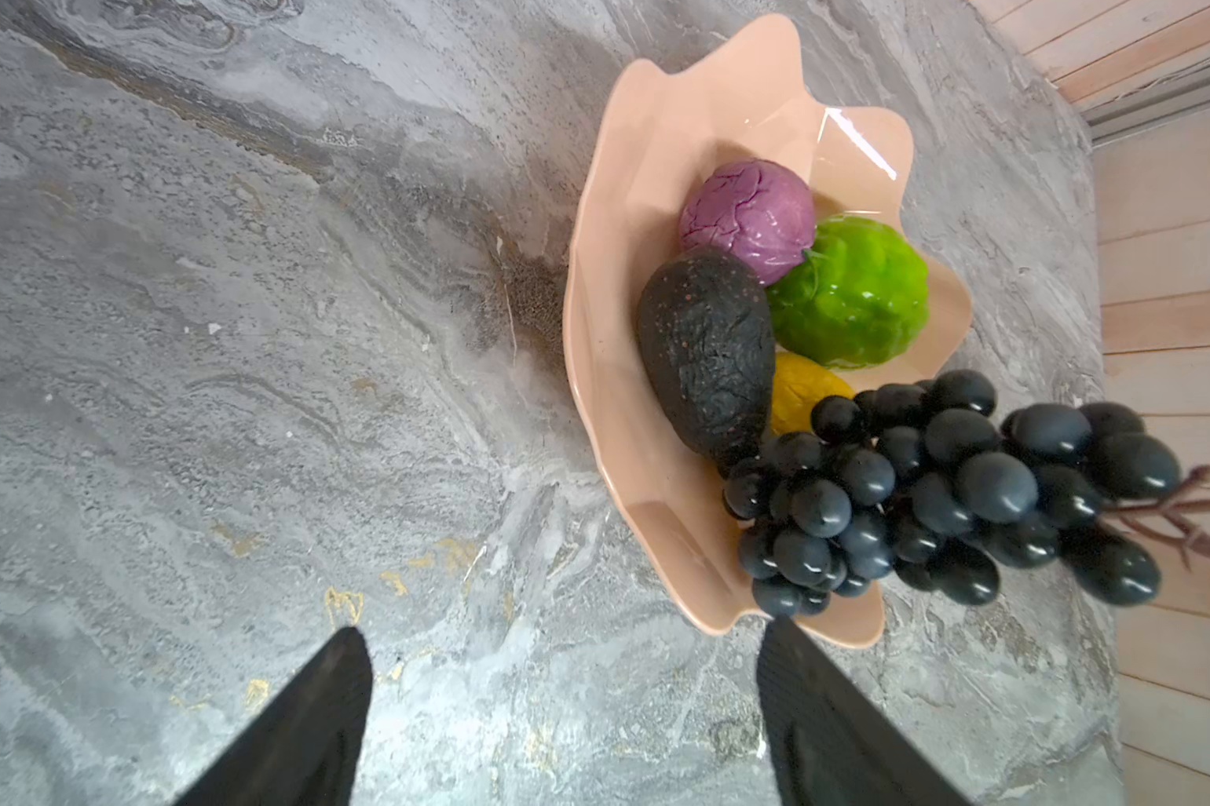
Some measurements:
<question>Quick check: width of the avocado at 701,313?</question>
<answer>5.5 centimeters</answer>
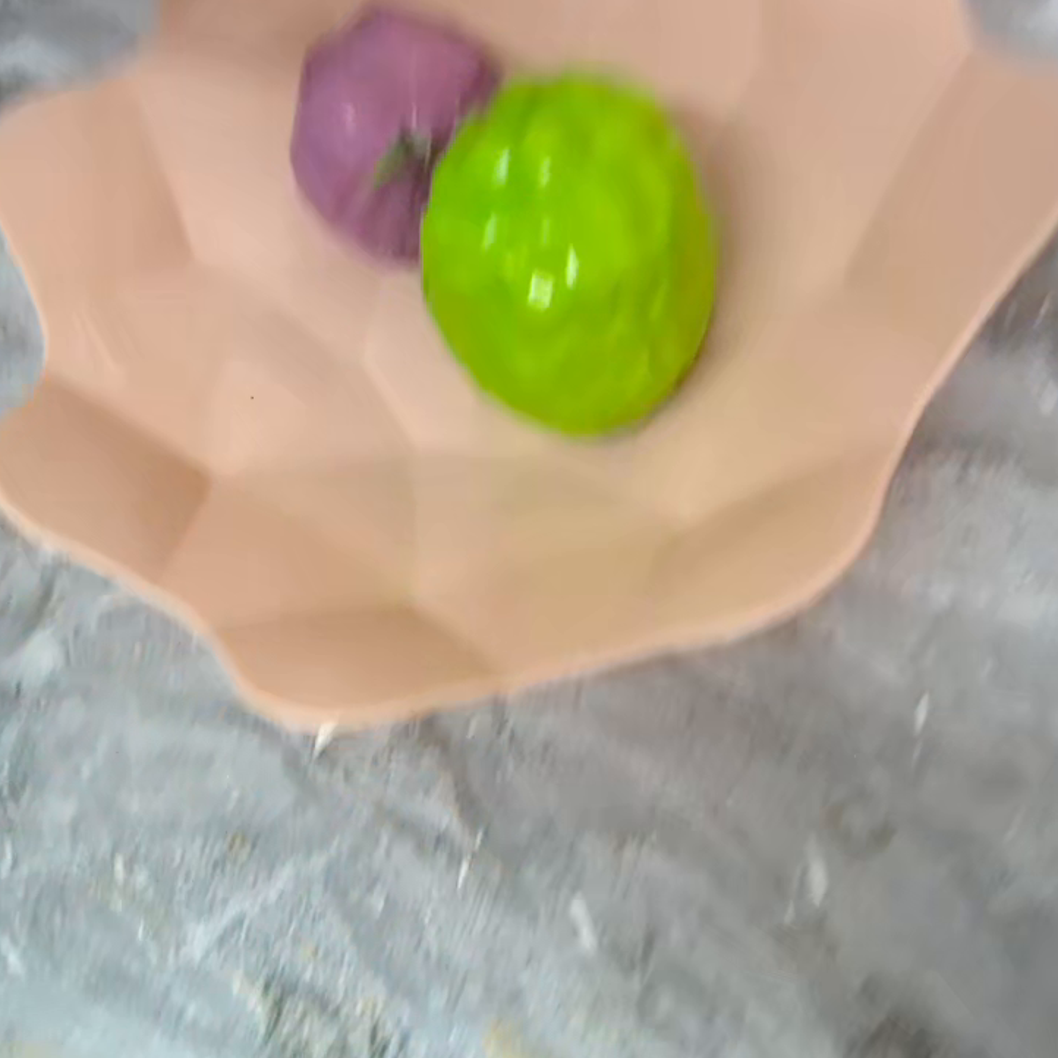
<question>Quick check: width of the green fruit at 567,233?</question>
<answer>6.6 centimeters</answer>
